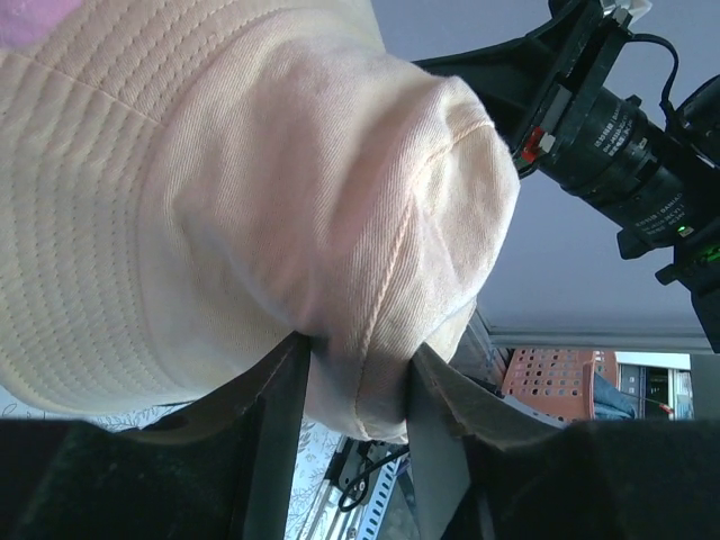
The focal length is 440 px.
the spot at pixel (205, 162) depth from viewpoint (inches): 5.2
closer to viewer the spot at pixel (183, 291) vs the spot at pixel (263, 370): spot at pixel (263, 370)
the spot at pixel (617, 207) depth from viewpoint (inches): 10.5
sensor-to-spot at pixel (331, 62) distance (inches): 5.3
